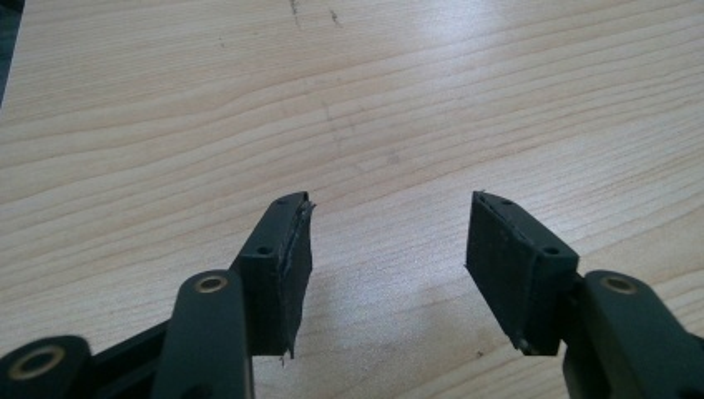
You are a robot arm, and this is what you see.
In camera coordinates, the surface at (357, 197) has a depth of 0.145 m.
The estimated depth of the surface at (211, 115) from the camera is 0.166 m.
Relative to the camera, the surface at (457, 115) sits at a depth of 0.166 m.
